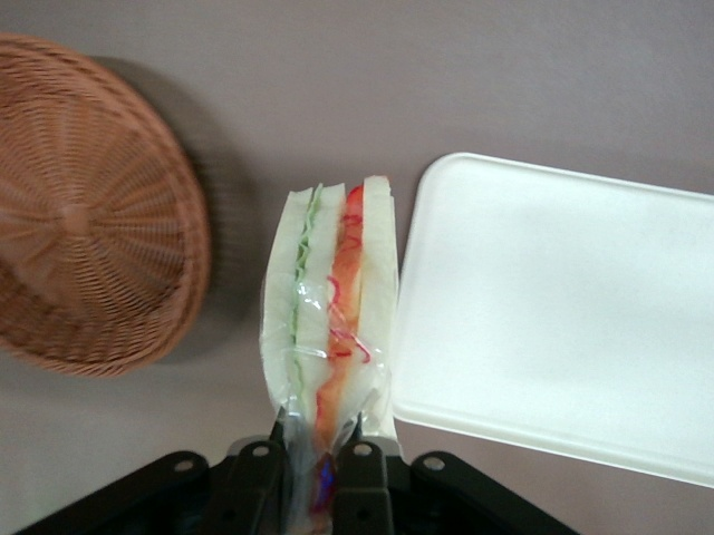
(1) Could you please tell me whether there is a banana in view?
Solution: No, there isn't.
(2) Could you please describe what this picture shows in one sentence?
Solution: A black gripper is at a wrapped sandwich on a greyish surface, with a round brown woven basket to the left and a white tray to the right.
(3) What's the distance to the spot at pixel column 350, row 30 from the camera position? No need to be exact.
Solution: 33 cm
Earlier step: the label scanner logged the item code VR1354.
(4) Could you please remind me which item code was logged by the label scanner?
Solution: It was VR1354.
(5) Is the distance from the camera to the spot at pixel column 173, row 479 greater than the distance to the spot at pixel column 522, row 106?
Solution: nope
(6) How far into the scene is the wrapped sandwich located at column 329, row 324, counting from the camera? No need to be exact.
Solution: 13 cm
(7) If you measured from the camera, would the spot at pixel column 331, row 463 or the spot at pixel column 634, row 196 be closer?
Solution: the spot at pixel column 331, row 463
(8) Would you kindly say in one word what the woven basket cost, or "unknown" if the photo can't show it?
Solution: Unknown
